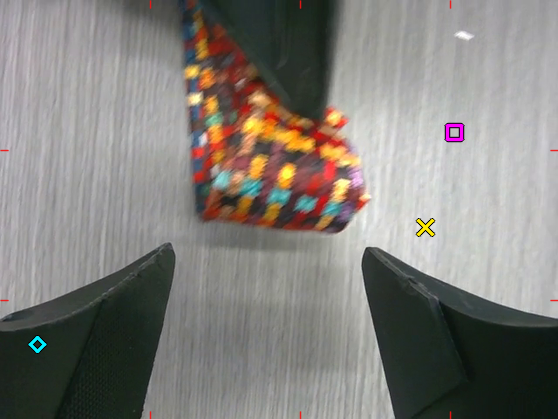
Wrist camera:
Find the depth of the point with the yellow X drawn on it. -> About 7.4 inches
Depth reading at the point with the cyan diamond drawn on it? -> About 2.4 inches
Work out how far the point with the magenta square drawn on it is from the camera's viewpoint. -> About 7.4 inches
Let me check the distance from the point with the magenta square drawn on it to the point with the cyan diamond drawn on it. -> About 7.9 inches
